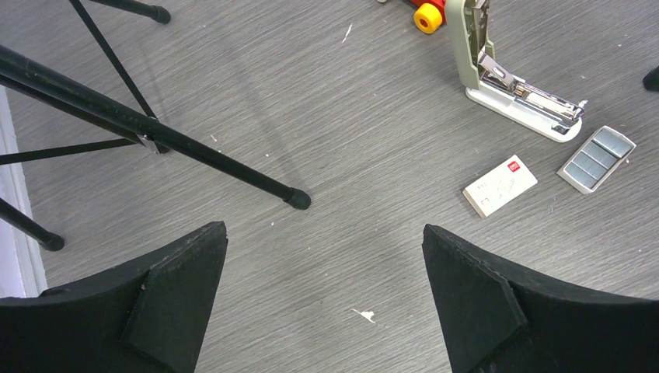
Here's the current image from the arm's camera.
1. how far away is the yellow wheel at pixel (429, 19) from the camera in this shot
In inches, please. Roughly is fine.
13 inches
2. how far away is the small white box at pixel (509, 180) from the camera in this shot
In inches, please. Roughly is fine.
12 inches
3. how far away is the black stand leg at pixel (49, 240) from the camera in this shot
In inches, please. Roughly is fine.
14 inches
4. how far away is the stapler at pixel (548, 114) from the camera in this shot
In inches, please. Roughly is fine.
12 inches
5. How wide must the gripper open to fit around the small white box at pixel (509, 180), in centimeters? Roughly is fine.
3 centimeters
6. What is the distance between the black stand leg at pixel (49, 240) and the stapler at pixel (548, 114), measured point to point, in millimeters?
517 millimeters
